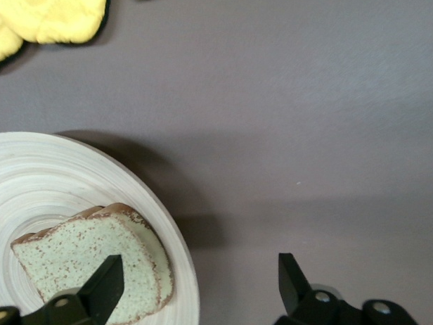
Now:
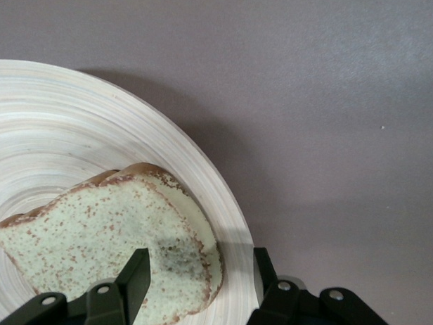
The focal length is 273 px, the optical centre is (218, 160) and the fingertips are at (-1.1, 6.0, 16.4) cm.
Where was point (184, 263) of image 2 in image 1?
[143, 277]
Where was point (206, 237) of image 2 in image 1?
[159, 259]
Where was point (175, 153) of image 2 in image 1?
[140, 199]
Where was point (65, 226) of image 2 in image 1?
[63, 245]
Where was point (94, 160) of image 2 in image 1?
[86, 198]
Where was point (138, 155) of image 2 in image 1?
[116, 197]
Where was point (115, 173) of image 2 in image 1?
[99, 210]
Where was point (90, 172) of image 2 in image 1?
[83, 206]
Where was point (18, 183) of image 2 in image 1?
[32, 211]
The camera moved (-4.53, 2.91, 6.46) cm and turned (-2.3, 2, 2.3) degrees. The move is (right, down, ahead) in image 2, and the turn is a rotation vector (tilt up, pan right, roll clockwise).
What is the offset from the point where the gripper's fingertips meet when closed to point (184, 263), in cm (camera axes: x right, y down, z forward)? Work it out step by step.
In image 1: (143, 277)
Lens distortion: small
With the camera's turn undone = (143, 277) rotated by (2.3, -2, -2.3) degrees = (139, 268)
Disparity in x = 139 − 184 = -45 px
Pixels from centre = 139 − 218 = -79 px
Depth = (focal length × move right − pixels from centre × move ahead) / disparity = (273 × (-4.53) − (-79) × 6.46) / (-45) = (-1236.69 − (-510.34)) / (-45) = -726.35 / (-45) = 16.1 cm
Right of the camera = (x − centre x) × depth / focal length = (184 − 218) × 16.1 / 273 = -2.0 cm
Down from the camera = (y − centre y) × depth / focal length = (263 − 160) × 16.1 / 273 = 6.1 cm
From the fingertips = (right, down, depth) − fingertips = (-2.0, 6.1, 16.1) − (-1.1, 6.0, 16.4) = (-0.9, 0.1, -0.3) cm
Between the fingers? yes
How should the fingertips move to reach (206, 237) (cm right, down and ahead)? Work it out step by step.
In image 1: (159, 259)
Lens distortion: small
With the camera's turn undone = (159, 259) rotated by (2.3, -2, -2.3) degrees = (154, 250)
Disparity in x = 154 − 206 = -52 px
Pixels from centre = 154 − 218 = -64 px
Depth = (focal length × move right − pixels from centre × move ahead) / disparity = (273 × (-4.53) − (-64) × 6.46) / (-52) = (-1236.69 − (-413.44)) / (-52) = -823.25 / (-52) = 15.8 cm
Right of the camera = (x − centre x) × depth / focal length = (206 − 218) × 15.8 / 273 = -0.7 cm
Down from the camera = (y − centre y) × depth / focal length = (237 − 160) × 15.8 / 273 = 4.5 cm
From the fingertips = (right, down, depth) − fingertips = (-0.7, 4.5, 15.8) − (-1.1, 6.0, 16.4) = (0.4, -1.5, -0.6) cm
Between the fingers? maybe
